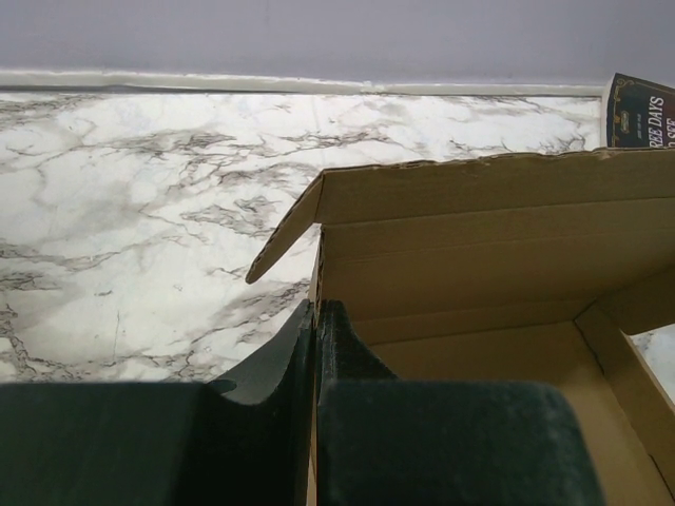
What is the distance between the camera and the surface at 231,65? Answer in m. Maybe 0.433 meters.
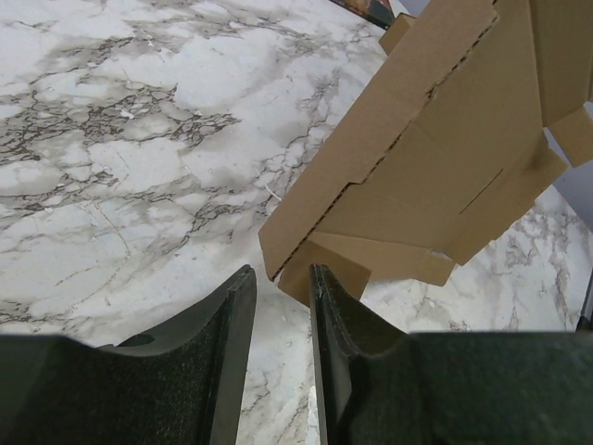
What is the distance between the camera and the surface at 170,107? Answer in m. Maybe 0.278 meters.
